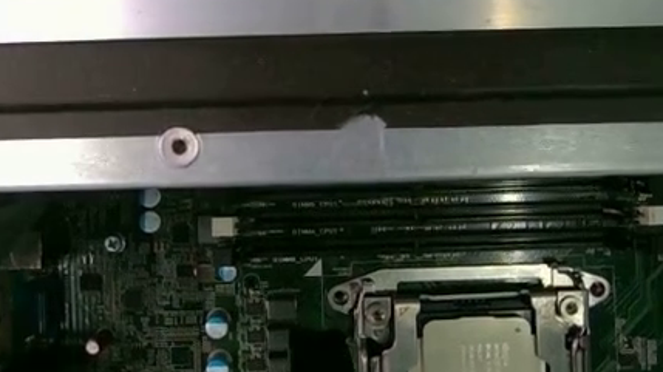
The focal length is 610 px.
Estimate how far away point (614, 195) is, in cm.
21.6
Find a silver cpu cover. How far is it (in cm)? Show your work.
Pixel: (465, 284)
Opposite edges: (350, 332), (587, 348)
Size in the image = √((587 − 350)² + (348 − 332)²) = 238 px
True size ≈ 8.5 cm
Depth = focal length × true size / size in the image = 610 × 8.5 / 238 = 21.8 cm
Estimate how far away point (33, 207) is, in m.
0.170
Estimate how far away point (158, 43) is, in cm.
7.6
